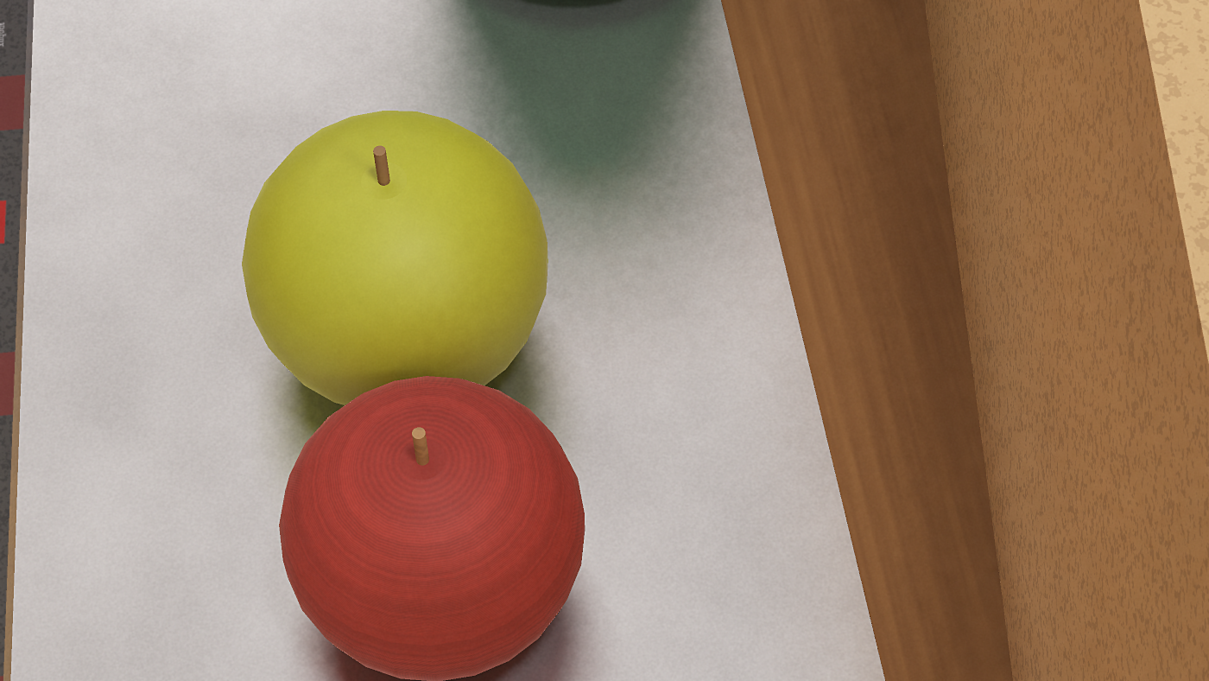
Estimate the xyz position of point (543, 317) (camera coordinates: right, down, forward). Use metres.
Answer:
(-0.014, -0.005, 0.530)

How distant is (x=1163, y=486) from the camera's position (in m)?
0.351

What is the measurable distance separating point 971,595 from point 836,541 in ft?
0.100

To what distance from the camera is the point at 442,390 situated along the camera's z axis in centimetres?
46.1

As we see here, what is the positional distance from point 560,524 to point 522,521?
1.0cm

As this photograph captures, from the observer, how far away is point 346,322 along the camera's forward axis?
0.474 meters

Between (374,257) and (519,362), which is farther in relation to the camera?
(519,362)

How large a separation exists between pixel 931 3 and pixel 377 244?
0.548ft

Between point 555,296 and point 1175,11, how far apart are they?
206 millimetres

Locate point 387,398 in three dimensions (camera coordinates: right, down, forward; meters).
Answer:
(-0.042, 0.011, 0.460)

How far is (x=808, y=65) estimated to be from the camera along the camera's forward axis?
22.31 inches

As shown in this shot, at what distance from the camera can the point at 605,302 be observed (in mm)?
532

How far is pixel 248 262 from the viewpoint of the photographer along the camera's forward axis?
490mm

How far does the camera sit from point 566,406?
51.8 cm

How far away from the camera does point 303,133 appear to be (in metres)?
0.558

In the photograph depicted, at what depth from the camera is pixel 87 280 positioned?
1.760 ft

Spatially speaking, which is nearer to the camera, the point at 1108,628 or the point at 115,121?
the point at 1108,628

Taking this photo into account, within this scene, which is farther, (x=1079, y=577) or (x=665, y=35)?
(x=665, y=35)

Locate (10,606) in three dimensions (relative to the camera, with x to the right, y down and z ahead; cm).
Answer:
(-12.4, 5.6, 49.4)

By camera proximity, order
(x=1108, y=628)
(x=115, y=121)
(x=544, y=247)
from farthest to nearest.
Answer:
(x=115, y=121) → (x=544, y=247) → (x=1108, y=628)

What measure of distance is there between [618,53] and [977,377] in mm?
122

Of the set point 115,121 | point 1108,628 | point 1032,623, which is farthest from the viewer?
point 115,121

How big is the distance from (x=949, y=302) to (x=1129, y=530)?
162 millimetres
